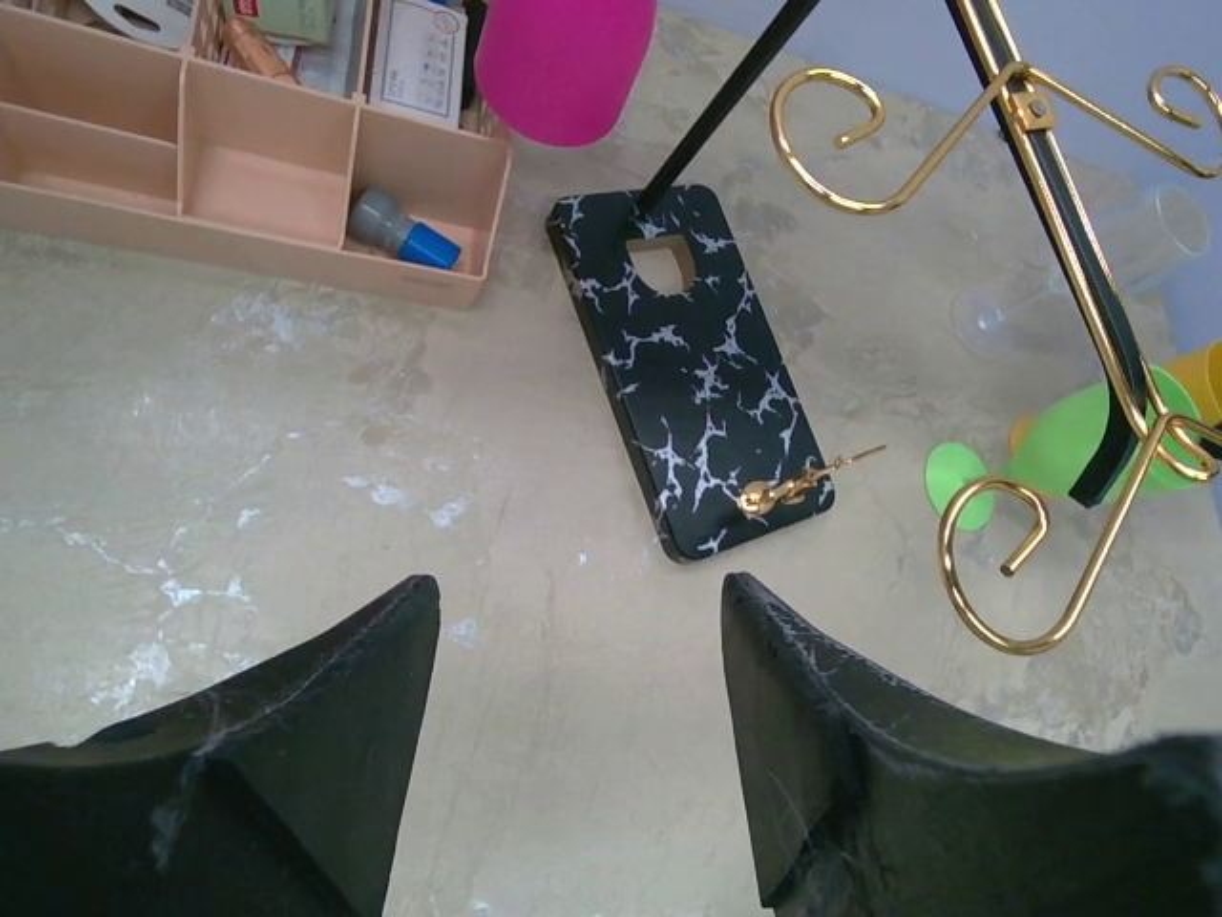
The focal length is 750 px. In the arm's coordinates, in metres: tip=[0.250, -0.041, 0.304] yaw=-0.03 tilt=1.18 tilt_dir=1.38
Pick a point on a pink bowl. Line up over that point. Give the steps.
Pink bowl: at (558, 62)
Where the gripper would land: (393, 666)
Error right in the picture ≈ 0.026 m
Error up in the picture ≈ 0.259 m
Picture right, in the arm's axes = (cos(yaw), sin(yaw)) = (cos(-0.03), sin(-0.03)) = (1.000, -0.030)
Picture up, in the arm's axes = (-sin(yaw), cos(yaw)) = (0.030, 1.000)
Move = error right × picture right + error up × picture up = 0.026 × (1.000, -0.030) + 0.259 × (0.030, 1.000) = (0.034, 0.258) m
New position = tip + move = (0.250, -0.041) + (0.034, 0.258) = (0.284, 0.217) m
Length of the move = √(0.034² + 0.258²) = 0.260 m
Already lined up (within 0.02 m)? 0.260 ≥ 0.02, so no
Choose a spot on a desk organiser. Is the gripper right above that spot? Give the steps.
Desk organiser: at (142, 148)
Where the gripper would land: (393, 666)
Error right in the picture ≈ -0.154 m
Error up in the picture ≈ 0.243 m
Picture right, in the arm's axes = (cos(yaw), sin(yaw)) = (cos(-0.03), sin(-0.03)) = (1.000, -0.030)
Picture up, in the arm's axes = (-sin(yaw), cos(yaw)) = (0.030, 1.000)
Move = error right × picture right + error up × picture up = -0.154 × (1.000, -0.030) + 0.243 × (0.030, 1.000) = (-0.147, 0.248) m
New position = tip + move = (0.250, -0.041) + (-0.147, 0.248) = (0.103, 0.207) m
Length of the move = √((-0.147)² + 0.248²) = 0.288 m
Lined up (within 0.02 m)? 0.288 ≥ 0.02, so no
